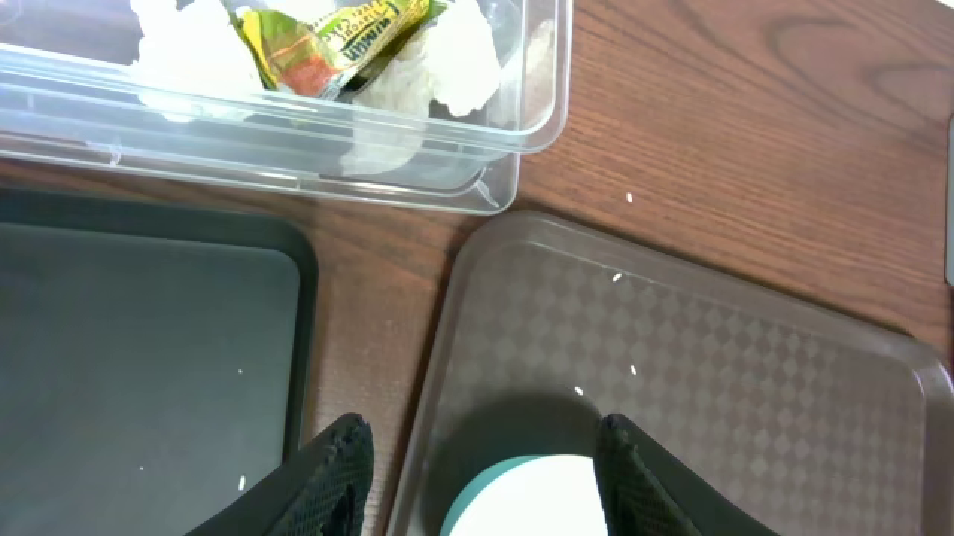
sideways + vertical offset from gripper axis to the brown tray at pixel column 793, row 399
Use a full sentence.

The alignment correction needed for the brown tray at pixel column 793, row 399 in the gripper's frame is 22.0 cm right and 15.9 cm down.

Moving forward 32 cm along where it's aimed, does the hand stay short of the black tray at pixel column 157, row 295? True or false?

False

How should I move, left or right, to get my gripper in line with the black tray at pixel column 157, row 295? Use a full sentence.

The black tray at pixel column 157, row 295 is positioned to the gripper's left.

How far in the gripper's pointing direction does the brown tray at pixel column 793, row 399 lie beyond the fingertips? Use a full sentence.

Depth-wise, along the approach, the brown tray at pixel column 793, row 399 lies in front of the fingers by 19.2 cm.

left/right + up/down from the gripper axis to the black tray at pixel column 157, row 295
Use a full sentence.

Aligning the claw with the black tray at pixel column 157, row 295 in the gripper's frame takes 15.5 cm left and 4.1 cm down.

